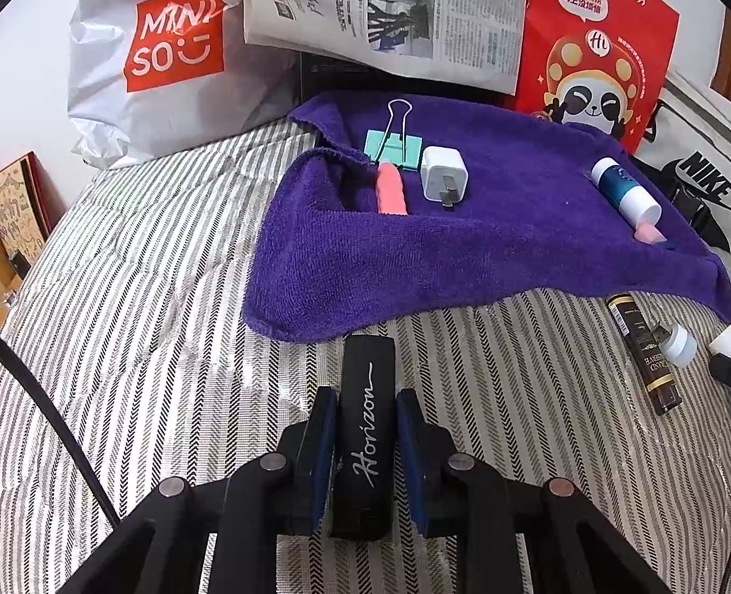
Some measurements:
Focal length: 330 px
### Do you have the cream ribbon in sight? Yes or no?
no

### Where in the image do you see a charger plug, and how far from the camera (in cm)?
(444, 176), 19.3 centimeters

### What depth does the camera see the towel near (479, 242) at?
approx. 14.2 centimeters

